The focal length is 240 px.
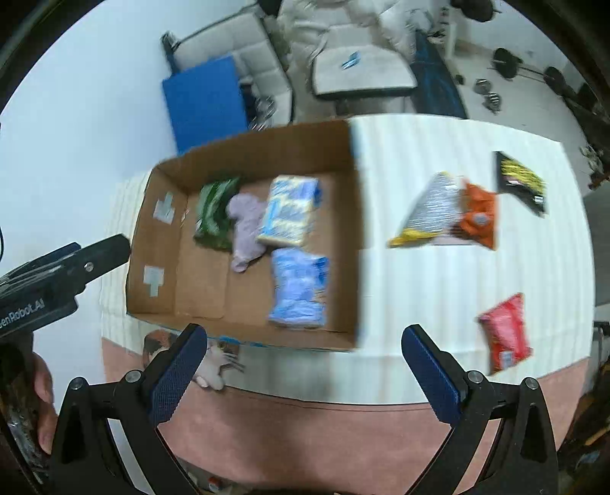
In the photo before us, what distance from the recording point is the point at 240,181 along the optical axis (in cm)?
36.0

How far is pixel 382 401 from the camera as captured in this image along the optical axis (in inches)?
10.47

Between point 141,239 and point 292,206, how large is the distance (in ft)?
0.816

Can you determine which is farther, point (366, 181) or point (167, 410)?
point (366, 181)

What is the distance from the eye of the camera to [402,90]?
2.242 ft

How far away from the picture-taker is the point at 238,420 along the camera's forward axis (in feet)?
1.017

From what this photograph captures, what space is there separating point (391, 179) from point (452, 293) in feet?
0.613

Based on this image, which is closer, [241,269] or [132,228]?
[241,269]

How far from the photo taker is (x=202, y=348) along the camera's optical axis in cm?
9.9

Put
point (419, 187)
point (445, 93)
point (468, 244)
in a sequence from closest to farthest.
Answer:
point (468, 244) < point (419, 187) < point (445, 93)

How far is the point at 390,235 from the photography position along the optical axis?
1.004 ft

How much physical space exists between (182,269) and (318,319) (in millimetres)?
259

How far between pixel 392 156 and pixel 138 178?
24.03 inches

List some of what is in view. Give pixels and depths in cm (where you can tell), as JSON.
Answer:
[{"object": "white striped tabletop", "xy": [418, 304], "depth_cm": 28.0}, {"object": "red packet", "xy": [506, 332]}, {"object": "orange pouch", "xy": [479, 217], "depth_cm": 24.3}, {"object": "silver-and-yellow foil bag", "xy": [429, 211], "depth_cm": 28.1}]

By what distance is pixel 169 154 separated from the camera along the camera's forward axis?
2.318 feet

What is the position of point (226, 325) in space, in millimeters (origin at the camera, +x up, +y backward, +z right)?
(-92, -302, -105)

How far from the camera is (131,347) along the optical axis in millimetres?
399

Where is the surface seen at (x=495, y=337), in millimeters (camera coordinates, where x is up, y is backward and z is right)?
(-112, -234, 272)
